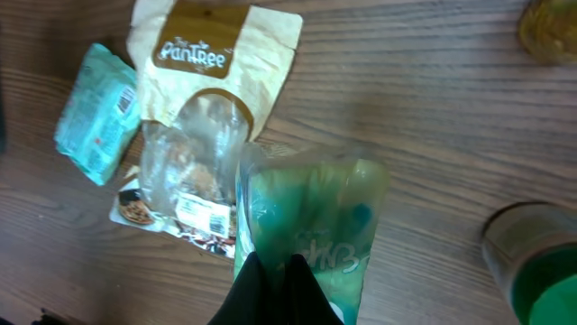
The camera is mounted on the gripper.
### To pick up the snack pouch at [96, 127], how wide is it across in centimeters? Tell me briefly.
About 7.3 cm.

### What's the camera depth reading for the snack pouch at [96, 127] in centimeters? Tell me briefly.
I'd say 29.7 cm.

